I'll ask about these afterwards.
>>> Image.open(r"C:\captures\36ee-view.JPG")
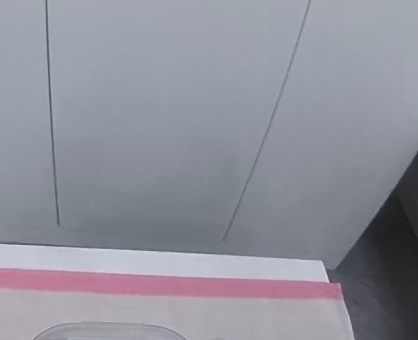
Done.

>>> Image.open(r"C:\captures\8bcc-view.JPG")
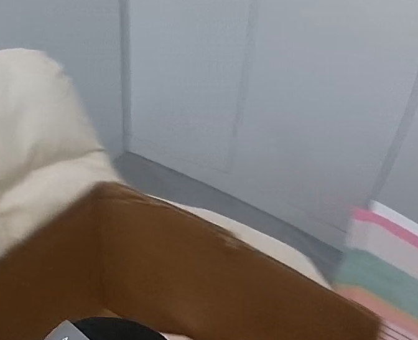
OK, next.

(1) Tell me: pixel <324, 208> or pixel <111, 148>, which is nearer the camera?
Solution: pixel <324, 208>
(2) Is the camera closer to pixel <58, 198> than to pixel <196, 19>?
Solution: yes
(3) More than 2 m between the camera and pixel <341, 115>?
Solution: no
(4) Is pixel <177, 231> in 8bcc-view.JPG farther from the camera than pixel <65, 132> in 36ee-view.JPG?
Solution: no
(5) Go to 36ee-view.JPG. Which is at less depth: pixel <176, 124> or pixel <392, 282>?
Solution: pixel <176, 124>
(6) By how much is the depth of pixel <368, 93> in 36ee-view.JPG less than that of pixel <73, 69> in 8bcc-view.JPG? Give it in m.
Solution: 0.247 m
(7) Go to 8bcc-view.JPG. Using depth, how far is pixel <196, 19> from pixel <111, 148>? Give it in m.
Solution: 0.571 m
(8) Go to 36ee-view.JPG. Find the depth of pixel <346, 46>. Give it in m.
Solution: 0.704 m
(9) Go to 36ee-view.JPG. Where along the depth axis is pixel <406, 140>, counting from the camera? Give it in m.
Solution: 0.869 m
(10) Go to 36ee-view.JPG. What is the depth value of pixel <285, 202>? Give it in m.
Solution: 0.972 m
